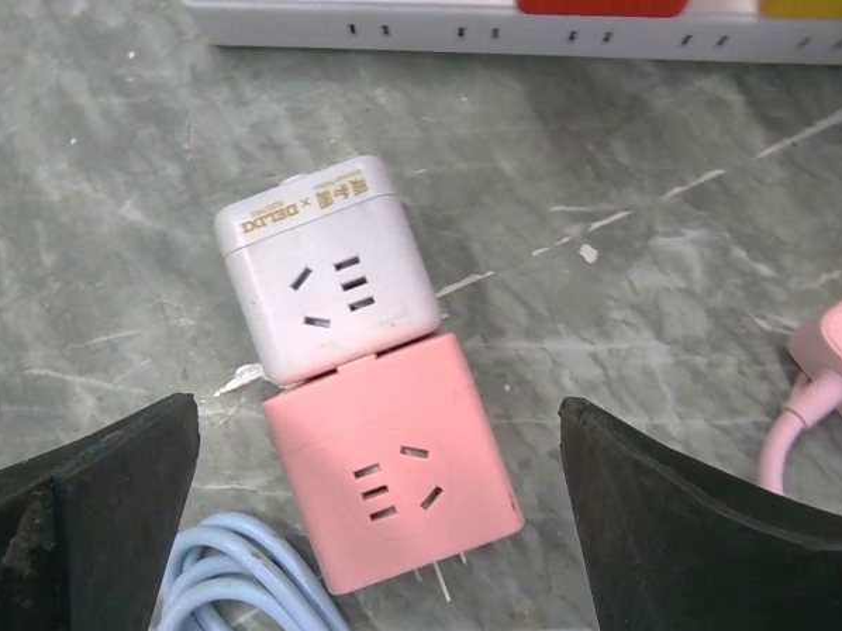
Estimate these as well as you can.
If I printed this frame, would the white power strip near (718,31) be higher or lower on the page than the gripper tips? higher
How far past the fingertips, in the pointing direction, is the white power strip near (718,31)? 0.15 meters
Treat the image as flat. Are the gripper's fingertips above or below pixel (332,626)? above
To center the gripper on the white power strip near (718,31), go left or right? right
